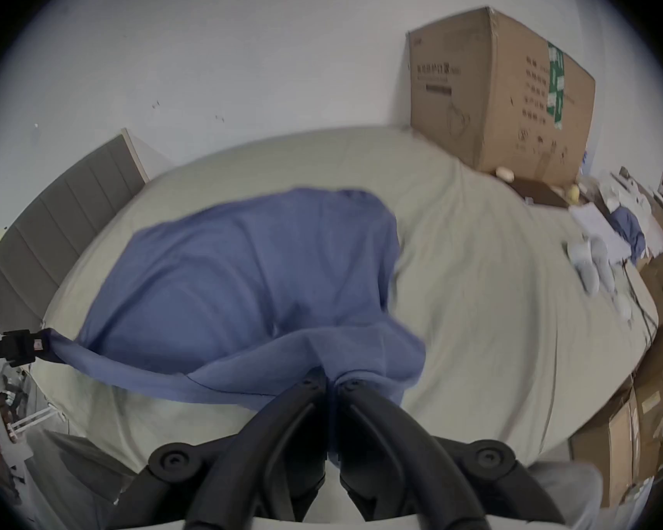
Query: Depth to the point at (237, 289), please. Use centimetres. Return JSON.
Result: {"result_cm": 26.1}
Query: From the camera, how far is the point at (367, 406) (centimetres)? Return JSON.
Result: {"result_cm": 6.8}
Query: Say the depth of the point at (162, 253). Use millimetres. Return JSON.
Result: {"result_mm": 355}
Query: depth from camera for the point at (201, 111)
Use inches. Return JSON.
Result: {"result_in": 31.6}
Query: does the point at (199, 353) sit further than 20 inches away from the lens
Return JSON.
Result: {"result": false}
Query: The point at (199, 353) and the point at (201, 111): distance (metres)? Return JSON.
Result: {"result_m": 1.162}
